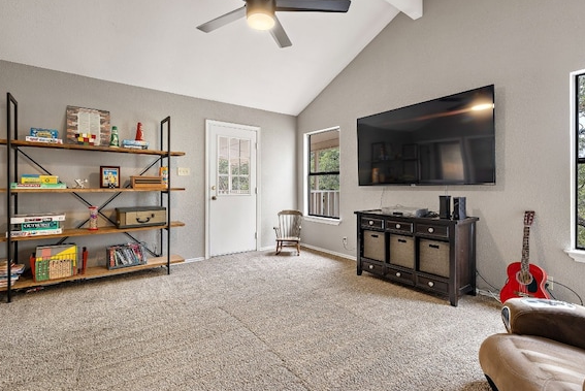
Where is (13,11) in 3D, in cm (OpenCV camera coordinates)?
(-259, -171, 279)

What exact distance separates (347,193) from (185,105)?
107 inches

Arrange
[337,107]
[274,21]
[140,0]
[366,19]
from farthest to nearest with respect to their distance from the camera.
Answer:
[337,107], [366,19], [140,0], [274,21]

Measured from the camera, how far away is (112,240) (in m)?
3.84

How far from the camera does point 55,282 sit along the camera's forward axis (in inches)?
124

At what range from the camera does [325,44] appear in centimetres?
395

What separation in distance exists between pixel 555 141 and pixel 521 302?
5.65ft

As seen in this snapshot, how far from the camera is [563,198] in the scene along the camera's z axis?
2455 mm

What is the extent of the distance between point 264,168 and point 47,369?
373 cm

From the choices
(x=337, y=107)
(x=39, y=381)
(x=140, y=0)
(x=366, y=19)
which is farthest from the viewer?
(x=337, y=107)

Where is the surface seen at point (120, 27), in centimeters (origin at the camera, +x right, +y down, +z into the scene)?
(-181, -177, 312)

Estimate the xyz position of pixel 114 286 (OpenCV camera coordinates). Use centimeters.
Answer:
(-199, 101, 338)

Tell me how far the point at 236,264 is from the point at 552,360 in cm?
351

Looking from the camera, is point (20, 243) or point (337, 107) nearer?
point (20, 243)

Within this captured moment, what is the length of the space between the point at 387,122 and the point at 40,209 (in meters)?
4.17

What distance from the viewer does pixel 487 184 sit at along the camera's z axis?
114 inches

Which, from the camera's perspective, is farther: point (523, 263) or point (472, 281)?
point (472, 281)

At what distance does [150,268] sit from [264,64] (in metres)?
3.16

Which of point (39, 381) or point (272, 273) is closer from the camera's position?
point (39, 381)

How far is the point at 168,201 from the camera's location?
12.2 ft

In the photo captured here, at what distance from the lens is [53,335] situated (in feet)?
7.44

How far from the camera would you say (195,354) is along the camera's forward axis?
1991 millimetres

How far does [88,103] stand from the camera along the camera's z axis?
11.9 ft
